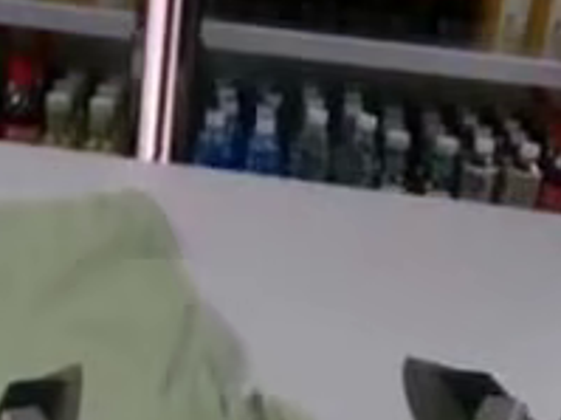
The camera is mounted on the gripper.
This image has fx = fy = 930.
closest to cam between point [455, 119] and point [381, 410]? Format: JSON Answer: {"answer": "point [381, 410]"}
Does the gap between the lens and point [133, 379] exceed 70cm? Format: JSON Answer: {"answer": false}
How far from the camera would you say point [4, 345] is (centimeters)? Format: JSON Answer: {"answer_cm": 45}
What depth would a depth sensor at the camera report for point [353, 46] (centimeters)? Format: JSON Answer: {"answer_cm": 139}
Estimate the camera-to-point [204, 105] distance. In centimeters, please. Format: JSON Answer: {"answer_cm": 155}
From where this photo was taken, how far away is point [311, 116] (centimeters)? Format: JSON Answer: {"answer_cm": 146}
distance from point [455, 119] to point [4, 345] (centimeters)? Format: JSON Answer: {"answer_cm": 127}
